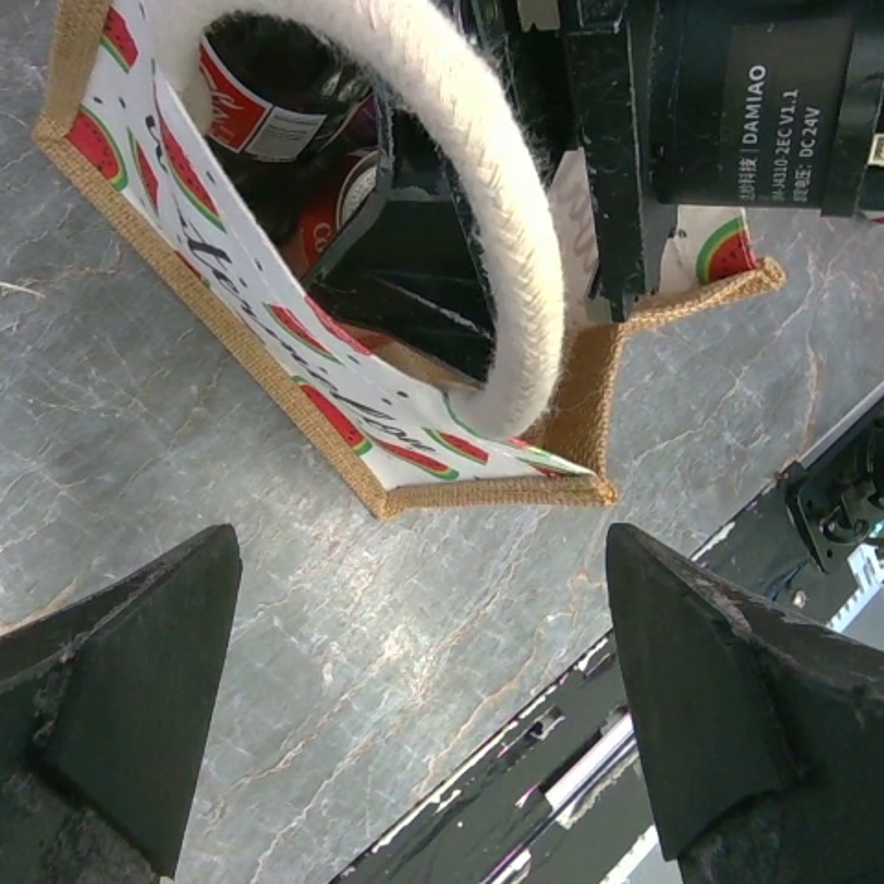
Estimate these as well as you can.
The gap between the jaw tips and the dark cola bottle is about 13.9 cm.
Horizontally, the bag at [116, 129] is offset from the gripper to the left.
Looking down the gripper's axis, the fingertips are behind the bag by 16.6 cm.
